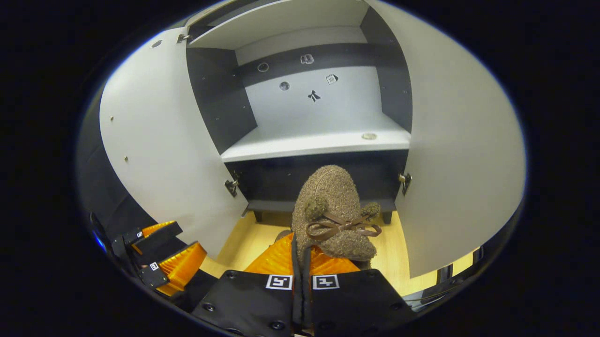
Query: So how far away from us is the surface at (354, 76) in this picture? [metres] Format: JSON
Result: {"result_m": 0.387}
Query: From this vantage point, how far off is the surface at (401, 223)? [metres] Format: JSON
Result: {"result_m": 0.281}
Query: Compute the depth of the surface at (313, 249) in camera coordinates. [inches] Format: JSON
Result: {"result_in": 4.2}
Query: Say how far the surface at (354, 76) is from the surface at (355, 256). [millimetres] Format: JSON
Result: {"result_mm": 553}
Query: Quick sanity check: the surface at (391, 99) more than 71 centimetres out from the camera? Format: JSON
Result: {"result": false}
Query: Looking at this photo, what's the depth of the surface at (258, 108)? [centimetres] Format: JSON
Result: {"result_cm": 52.8}
